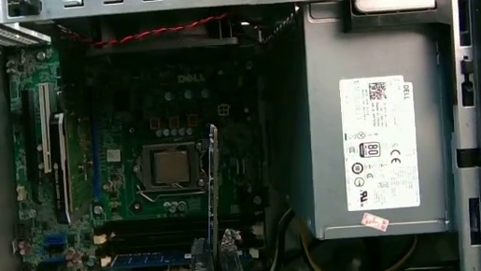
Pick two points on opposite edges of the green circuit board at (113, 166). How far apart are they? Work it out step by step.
Real size ≈ 24.3 cm
Edges: (15, 170), (263, 160)
Apparent size = √((263 - 15)² + (170 - 160)²) = 248 px
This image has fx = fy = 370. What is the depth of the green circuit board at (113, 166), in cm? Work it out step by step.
Depth = focal length × real size / apparent size = 370 × 24.3 / 248 = 36.3 cm
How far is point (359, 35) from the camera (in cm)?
21.4
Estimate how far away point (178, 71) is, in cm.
35.9
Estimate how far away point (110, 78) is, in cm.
36.2
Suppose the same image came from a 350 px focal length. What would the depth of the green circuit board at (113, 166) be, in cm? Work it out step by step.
Depth = focal length × real size / apparent size = 350 × 24.3 / 248 = 34.3 cm
